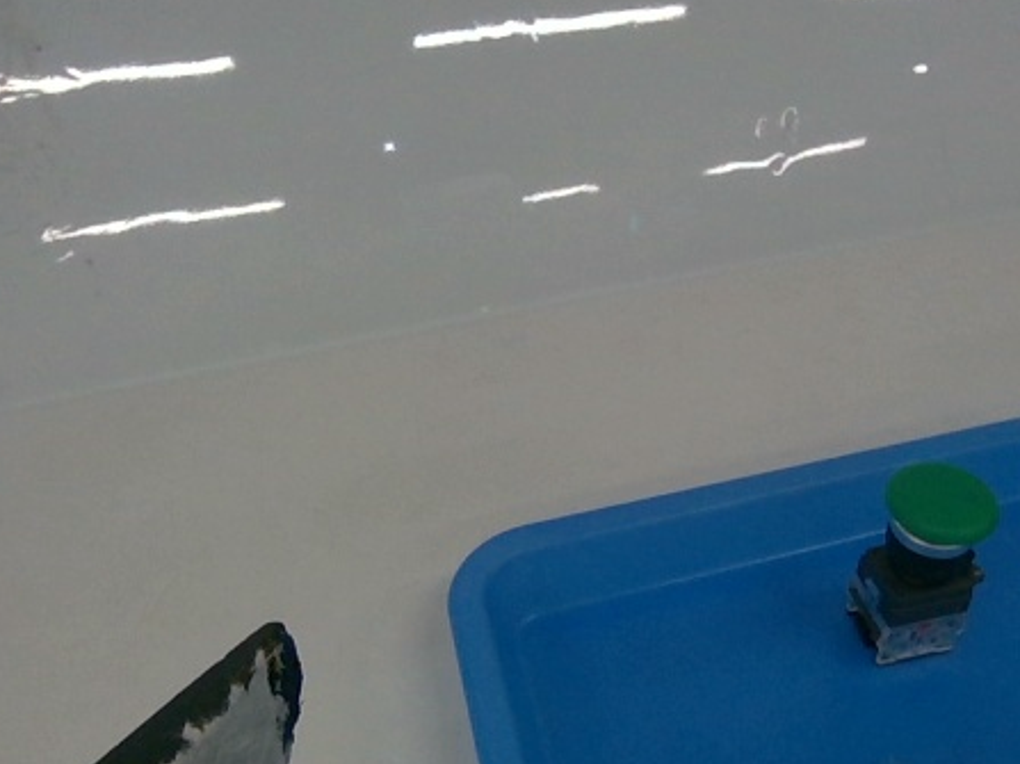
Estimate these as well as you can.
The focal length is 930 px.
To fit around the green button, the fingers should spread 37 millimeters.
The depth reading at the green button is 311 millimeters.
